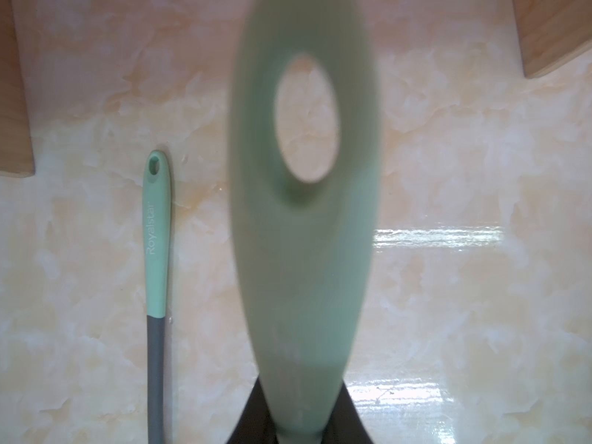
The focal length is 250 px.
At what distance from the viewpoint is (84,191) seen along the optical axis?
0.194 meters

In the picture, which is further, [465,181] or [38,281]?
[38,281]

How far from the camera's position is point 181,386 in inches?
7.58

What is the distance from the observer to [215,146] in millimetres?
186

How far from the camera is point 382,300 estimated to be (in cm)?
18.0

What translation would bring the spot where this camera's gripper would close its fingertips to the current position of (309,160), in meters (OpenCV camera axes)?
(0.009, -0.091, 0.085)

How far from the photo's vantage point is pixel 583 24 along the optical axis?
0.435 ft

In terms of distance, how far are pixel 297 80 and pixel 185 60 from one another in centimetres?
8.7

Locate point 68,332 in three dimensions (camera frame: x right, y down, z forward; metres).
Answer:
(-0.178, 0.081, 0.198)

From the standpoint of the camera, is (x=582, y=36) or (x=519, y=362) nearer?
(x=582, y=36)

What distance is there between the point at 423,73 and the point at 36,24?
29.9cm

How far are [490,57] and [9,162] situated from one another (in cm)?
34.9

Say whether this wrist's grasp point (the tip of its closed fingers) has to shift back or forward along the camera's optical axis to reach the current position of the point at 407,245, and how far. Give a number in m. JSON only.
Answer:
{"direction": "forward", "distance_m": 0.081}

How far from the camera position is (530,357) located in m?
0.173

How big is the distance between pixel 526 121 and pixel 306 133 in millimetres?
153

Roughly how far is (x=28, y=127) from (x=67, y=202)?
2.48 inches

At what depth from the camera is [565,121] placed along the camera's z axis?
167 millimetres

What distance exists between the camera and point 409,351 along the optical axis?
0.179 metres

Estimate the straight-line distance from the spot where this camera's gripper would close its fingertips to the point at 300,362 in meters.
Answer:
0.013

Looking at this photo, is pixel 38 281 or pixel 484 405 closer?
pixel 484 405

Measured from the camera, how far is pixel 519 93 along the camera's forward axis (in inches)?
6.66

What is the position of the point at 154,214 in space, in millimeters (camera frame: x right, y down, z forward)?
(-101, -6, 179)

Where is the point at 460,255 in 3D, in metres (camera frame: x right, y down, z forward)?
(0.117, 0.022, 0.175)

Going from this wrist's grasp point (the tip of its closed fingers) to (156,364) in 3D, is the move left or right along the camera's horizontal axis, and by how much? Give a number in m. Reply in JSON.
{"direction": "left", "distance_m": 0.101}

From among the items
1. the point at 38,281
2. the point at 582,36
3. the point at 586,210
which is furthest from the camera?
the point at 38,281

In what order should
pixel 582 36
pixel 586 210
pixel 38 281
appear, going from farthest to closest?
pixel 38 281
pixel 586 210
pixel 582 36

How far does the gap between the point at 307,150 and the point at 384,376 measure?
0.163 meters
